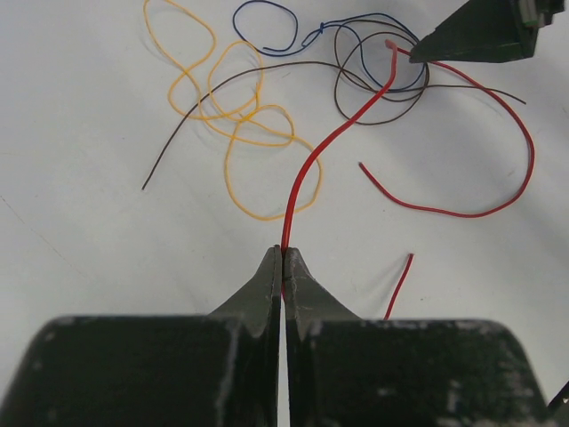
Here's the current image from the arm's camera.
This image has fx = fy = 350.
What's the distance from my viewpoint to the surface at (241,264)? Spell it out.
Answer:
Twelve inches
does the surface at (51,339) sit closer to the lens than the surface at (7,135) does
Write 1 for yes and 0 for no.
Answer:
1
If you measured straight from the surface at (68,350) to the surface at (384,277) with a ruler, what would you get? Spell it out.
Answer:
Twelve inches
